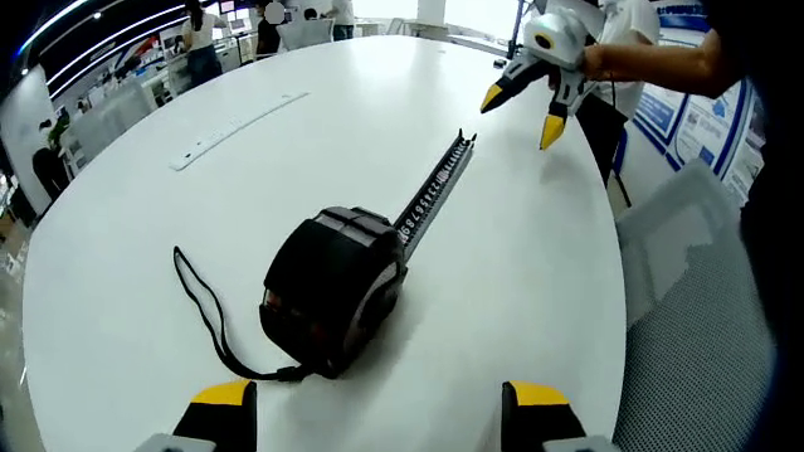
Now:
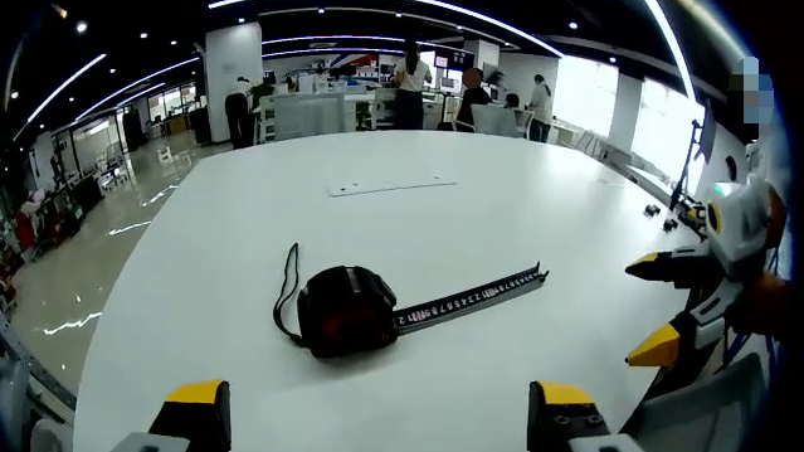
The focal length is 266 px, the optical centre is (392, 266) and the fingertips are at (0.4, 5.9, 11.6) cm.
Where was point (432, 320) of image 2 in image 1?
[416, 235]
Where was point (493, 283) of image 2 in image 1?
[437, 167]
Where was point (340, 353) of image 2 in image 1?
[358, 351]
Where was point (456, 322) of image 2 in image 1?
[436, 223]
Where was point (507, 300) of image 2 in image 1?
[460, 175]
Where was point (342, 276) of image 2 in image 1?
[323, 234]
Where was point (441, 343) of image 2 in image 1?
[445, 256]
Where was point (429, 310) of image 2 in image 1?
[405, 225]
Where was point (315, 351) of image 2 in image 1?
[332, 370]
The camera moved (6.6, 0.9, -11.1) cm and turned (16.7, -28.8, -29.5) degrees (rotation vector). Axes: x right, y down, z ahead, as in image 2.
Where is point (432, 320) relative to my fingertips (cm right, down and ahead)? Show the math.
Same point in image 1: (416, 235)
Lens distortion: small
Corrected for the turn = (416, 235) rotated by (-16.7, 28.8, 29.5) degrees = (561, 373)
Parallax in x = 561 - 432 = 129 px
Pixels from centre = 561 - 392 = 169 px
Depth = (focal length · move right - pixels from centre · move ahead) / parallax = (266 · 6.6 - 169 · (-11.1)) / 129 = (1755.6 - (-1875.9)) / 129 = 3631.5 / 129 = 28.2 cm
Right of the camera ≈ 4.3 cm
Down from the camera ≈ 5.9 cm
From the fingertips = (right, down, depth) - fingertips = (4.3, 5.9, 28.2) - (0.4, 5.9, 11.6) = (3.9, 0.0, 16.6) cm
Would closing now pinch that exact spot? no
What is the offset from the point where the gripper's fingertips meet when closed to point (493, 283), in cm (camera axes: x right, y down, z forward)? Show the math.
Same point in image 1: (437, 167)
Lens distortion: small
Corrected for the turn = (437, 167) rotated by (-16.7, 28.8, 29.5) degrees = (627, 313)
Parallax in x = 627 - 493 = 134 px
Pixels from centre = 627 - 392 = 235 px
Depth = (focal length · move right - pixels from centre · move ahead) / parallax = (266 · 6.6 - 235 · (-11.1)) / 134 = (1755.6 - (-2608.5)) / 134 = 4364.1 / 134 = 32.6 cm
Right of the camera ≈ 13.1 cm
Down from the camera ≈ 2.3 cm
From the fingertips = (right, down, depth) - fingertips = (13.1, 2.3, 32.6) - (0.4, 5.9, 11.6) = (12.7, -3.6, 21.0) cm
Would closing now pinch that exact spot? no
